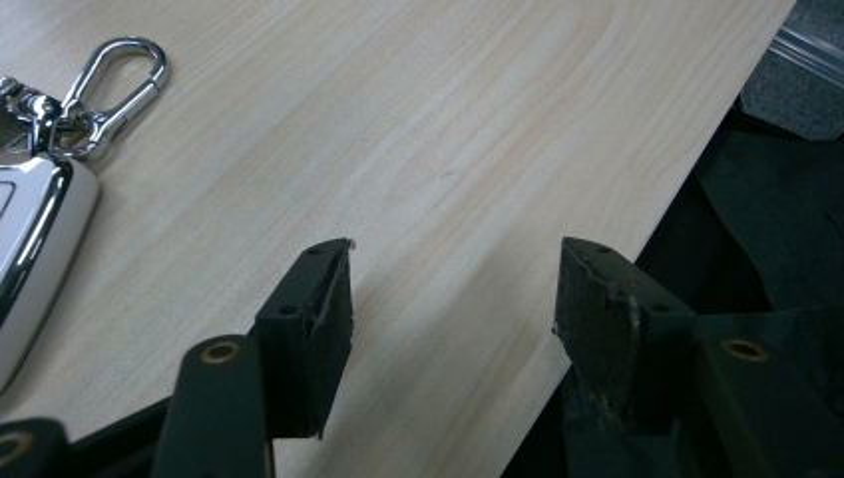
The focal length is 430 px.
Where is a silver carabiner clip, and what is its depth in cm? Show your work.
Pixel: (100, 124)
Opposite edges: (79, 74), (129, 120)
Span in pixels = sqrt((129 - 79)^2 + (120 - 74)^2) = 68 px
Physical span: about 2.1 cm
Distance = focal length * physical span / span in pixels = 430 * 2.1 / 68 = 13.3 cm
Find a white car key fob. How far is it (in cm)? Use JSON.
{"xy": [48, 184], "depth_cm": 10.8}
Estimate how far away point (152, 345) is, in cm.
11.0
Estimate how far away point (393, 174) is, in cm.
13.0
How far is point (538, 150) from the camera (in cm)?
13.5
